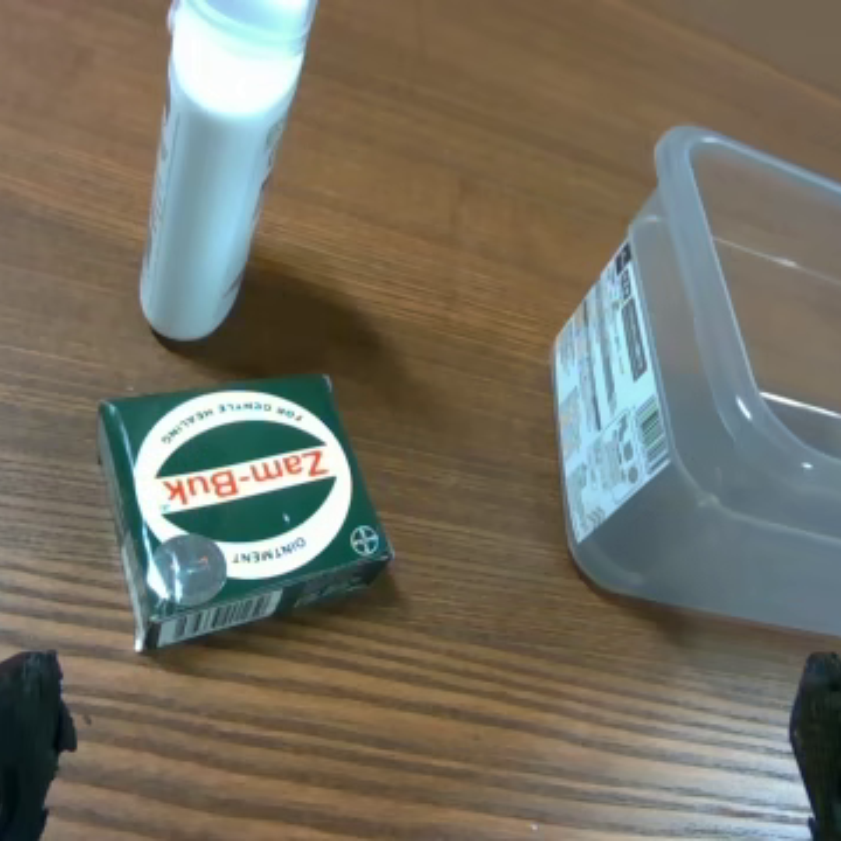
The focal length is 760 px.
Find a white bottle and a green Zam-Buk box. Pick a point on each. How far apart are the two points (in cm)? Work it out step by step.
White bottle: pixel (237, 36), depth ≈ 17.7 cm
Green Zam-Buk box: pixel (248, 524), depth ≈ 18.8 cm
Offset in the image plane ≈ 11.6 cm
Depth offset = 18.8 - 17.7 = 1.1 cm
Straight-line distance = √(offset in the image plane² + depth offset²) = √(11.6² + 1.1²) = 11.7 cm
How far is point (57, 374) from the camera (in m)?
0.223
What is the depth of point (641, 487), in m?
0.208
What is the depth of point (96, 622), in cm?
18.9
